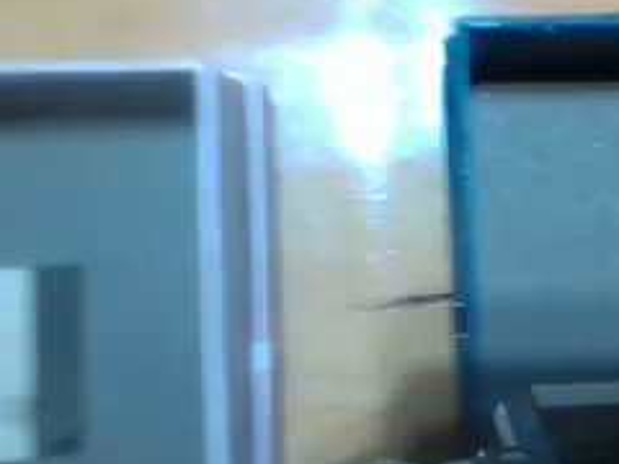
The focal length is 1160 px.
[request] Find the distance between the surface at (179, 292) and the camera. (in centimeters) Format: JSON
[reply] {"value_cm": 35.5}
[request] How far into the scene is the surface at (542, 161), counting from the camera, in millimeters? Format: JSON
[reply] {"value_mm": 345}
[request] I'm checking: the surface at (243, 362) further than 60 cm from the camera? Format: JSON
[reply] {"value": false}
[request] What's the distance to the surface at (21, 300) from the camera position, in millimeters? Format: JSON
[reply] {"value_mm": 307}
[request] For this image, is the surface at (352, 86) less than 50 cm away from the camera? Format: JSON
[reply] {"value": true}
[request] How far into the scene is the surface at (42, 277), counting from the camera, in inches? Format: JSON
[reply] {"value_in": 12.4}
